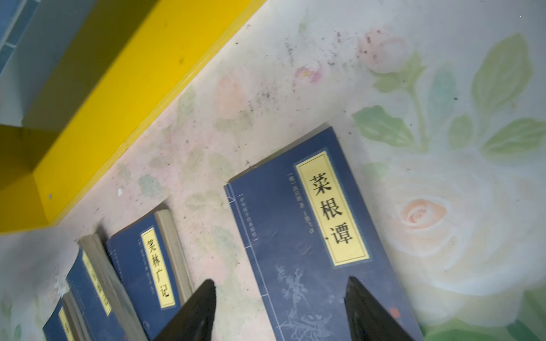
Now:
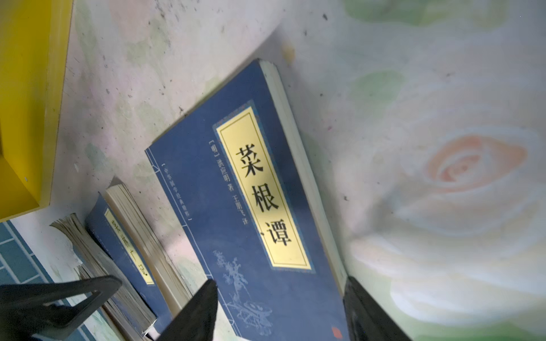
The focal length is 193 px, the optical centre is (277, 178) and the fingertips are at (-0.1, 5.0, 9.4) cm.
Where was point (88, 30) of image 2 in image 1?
[189, 104]
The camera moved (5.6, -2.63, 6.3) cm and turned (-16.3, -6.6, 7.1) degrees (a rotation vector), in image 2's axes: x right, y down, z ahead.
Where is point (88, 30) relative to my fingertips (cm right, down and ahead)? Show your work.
Same point in image 1: (189, 104)
Lens distortion: small
Corrected for the turn = (189, 104) rotated by (16.3, 6.6, -7.1) degrees = (191, 50)
Parallax in x = 191 - 88 = 103 px
Pixels from centre = 191 - 277 = -86 px
Depth = (focal length · move right - pixels from centre · move ahead) / parallax = (193 · 5.6 - (-86) · 6.3) / 103 = (1080.8 - (-541.8)) / 103 = 1622.6 / 103 = 15.8 cm
Right of the camera ≈ -15.4 cm
Down from the camera ≈ -11.4 cm
From the fingertips = (right, down, depth) - fingertips = (-15.4, -11.4, 15.8) - (-0.1, 5.0, 9.4) = (-15.3, -16.4, 6.4) cm
Is that point where the fingertips would close? no
